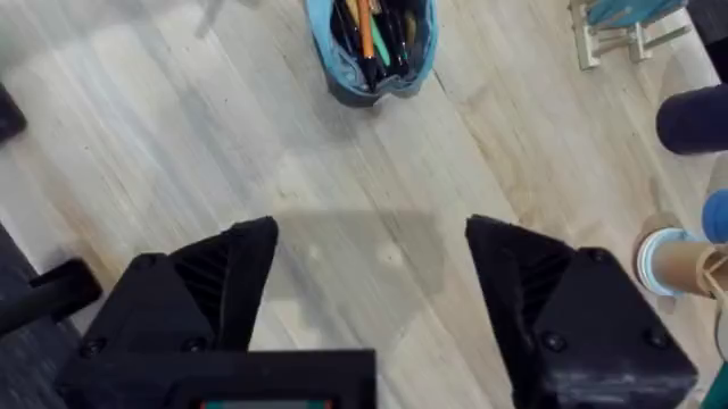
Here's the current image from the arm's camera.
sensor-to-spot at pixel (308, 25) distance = 0.43 m
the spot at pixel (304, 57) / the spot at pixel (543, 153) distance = 0.29 m
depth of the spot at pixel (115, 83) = 0.41 m
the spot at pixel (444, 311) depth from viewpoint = 0.46 m
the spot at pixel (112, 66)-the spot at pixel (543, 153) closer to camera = the spot at pixel (112, 66)
